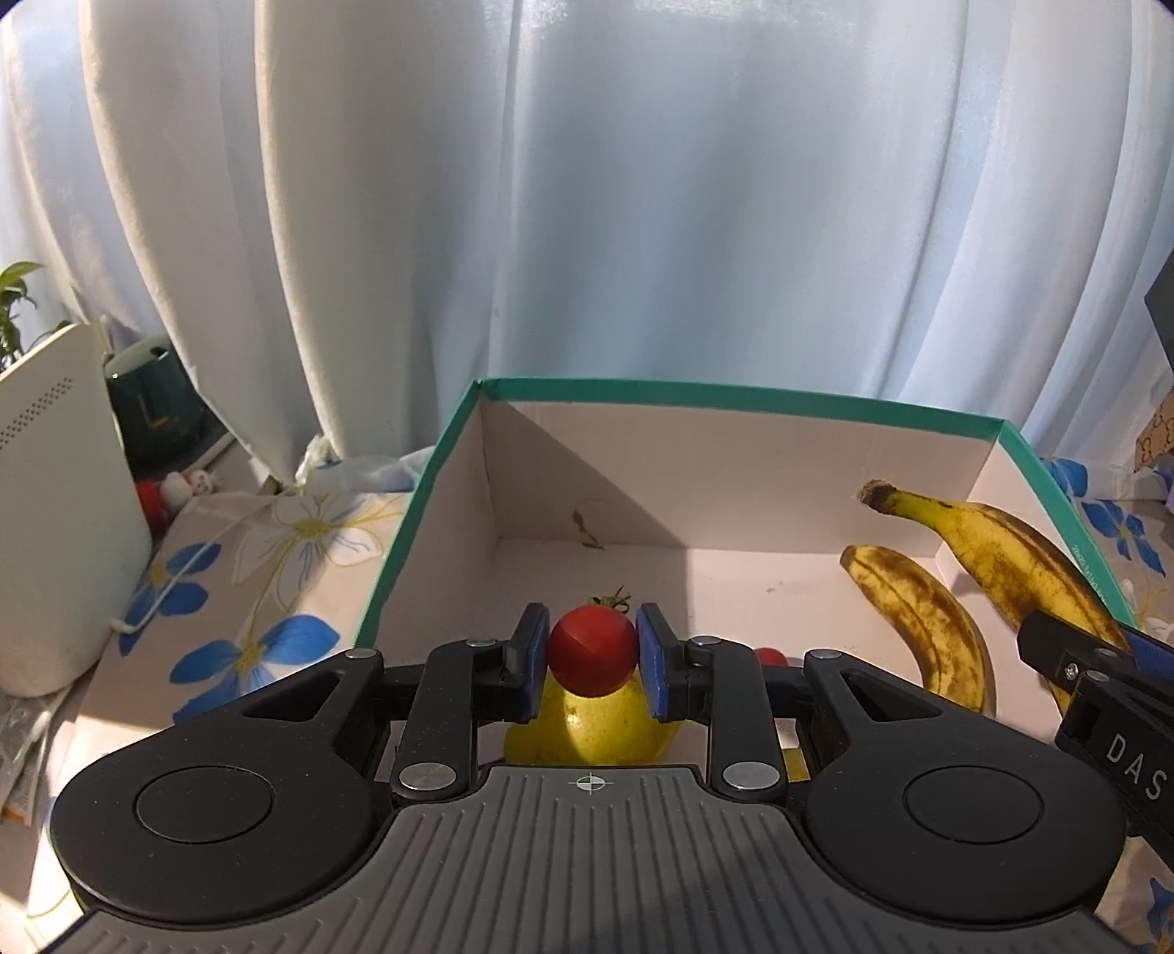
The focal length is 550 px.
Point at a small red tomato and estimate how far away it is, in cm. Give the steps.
Pixel: (593, 655)
Edge pixels: (592, 604), (592, 697)
Span in pixels = 697 - 604 = 93 px
Real span ≈ 2.4 cm
Distance = focal length * real span / span in pixels = 550 * 2.4 / 93 = 14.2 cm
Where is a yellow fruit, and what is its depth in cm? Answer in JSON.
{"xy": [599, 731], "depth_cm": 17.8}
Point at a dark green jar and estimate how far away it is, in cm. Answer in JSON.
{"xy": [155, 412], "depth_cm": 35.1}
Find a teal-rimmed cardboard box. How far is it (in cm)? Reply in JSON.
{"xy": [734, 393], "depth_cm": 24.8}
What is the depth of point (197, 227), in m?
0.277
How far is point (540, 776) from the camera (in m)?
0.061
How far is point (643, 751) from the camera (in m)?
0.180
